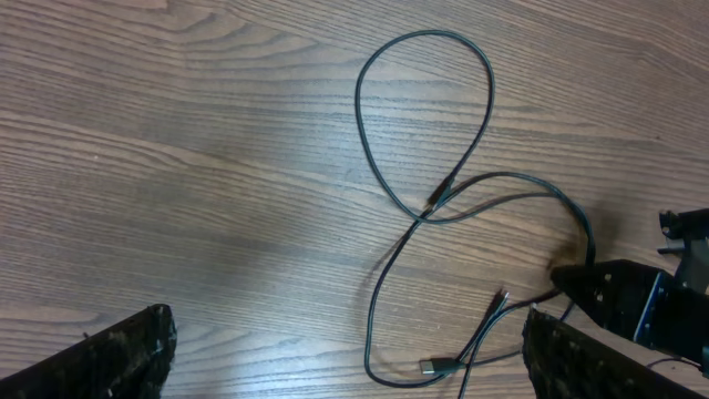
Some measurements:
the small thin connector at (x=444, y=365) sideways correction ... right by 9.9 centimeters
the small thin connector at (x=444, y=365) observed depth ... 39.8 centimeters
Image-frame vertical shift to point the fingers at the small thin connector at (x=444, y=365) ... down
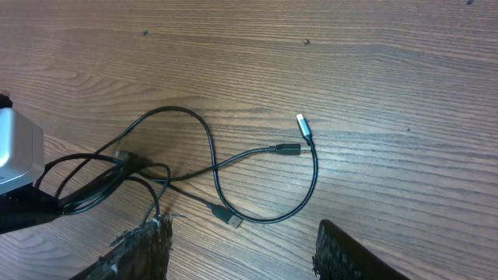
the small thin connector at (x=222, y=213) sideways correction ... left by 3.3 centimeters
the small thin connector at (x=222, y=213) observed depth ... 32.0 centimeters
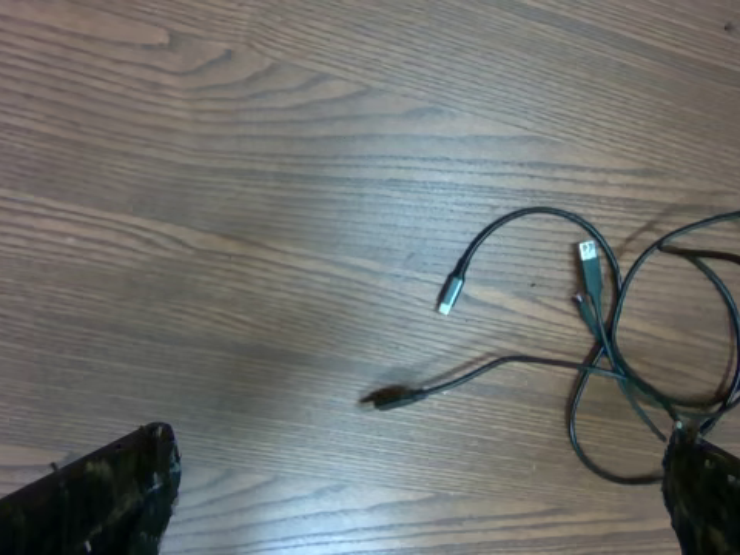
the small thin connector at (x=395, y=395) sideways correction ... left by 2.6 centimeters
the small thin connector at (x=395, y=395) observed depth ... 37.2 centimeters
